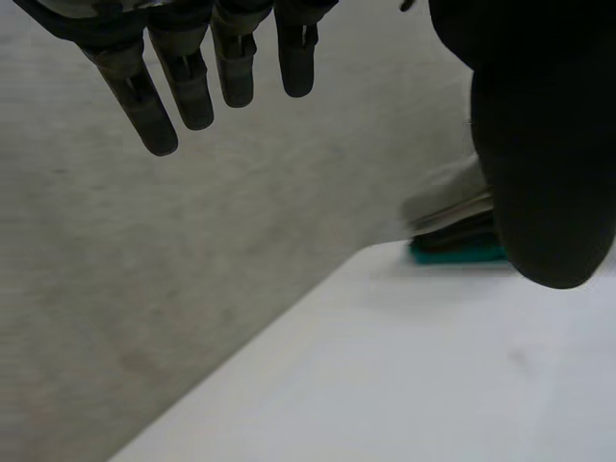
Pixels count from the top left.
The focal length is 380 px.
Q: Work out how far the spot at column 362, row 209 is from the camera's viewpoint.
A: 1.058 metres.
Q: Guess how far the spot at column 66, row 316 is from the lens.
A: 0.562 metres.
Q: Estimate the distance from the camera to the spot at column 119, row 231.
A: 0.628 metres.
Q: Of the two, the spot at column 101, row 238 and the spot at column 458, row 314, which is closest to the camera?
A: The spot at column 458, row 314.
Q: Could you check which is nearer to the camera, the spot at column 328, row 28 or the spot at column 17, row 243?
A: The spot at column 17, row 243.
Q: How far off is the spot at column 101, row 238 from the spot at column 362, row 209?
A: 0.666 metres.
